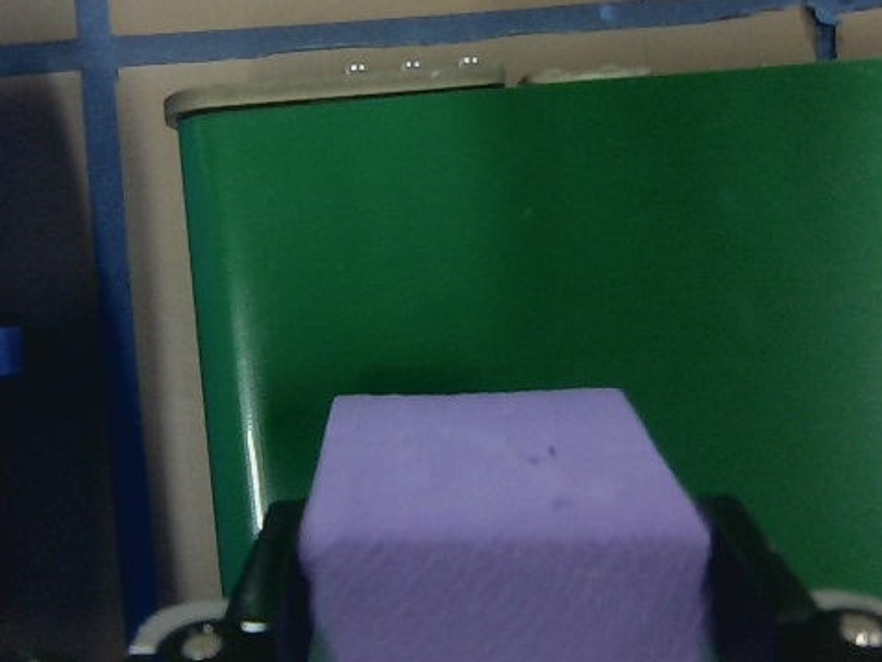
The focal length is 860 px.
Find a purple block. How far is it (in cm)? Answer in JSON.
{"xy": [492, 533], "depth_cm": 13.1}
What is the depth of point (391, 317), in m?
0.20
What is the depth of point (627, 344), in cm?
20.7
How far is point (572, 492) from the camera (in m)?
0.14
